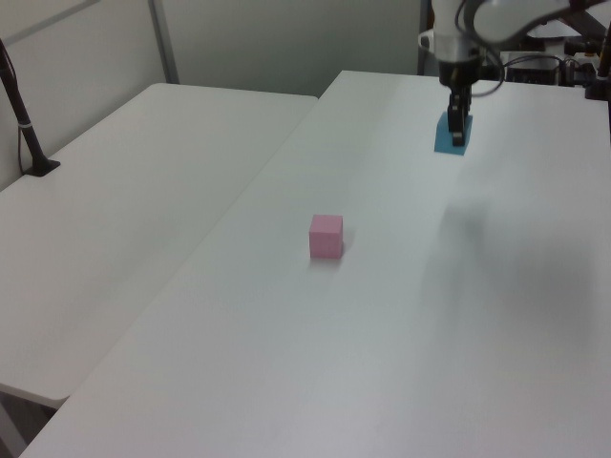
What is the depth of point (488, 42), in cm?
90.3
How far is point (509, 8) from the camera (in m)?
0.862
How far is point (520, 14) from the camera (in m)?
0.862
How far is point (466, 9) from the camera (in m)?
0.907
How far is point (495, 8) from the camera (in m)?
0.868
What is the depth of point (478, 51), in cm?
103.1
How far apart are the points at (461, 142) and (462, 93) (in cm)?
10.2
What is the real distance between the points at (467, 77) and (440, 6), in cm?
14.1
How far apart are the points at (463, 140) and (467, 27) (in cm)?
27.5
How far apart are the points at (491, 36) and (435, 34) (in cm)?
16.0
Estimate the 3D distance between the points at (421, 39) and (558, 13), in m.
0.295
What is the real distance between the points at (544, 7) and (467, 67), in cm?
20.8
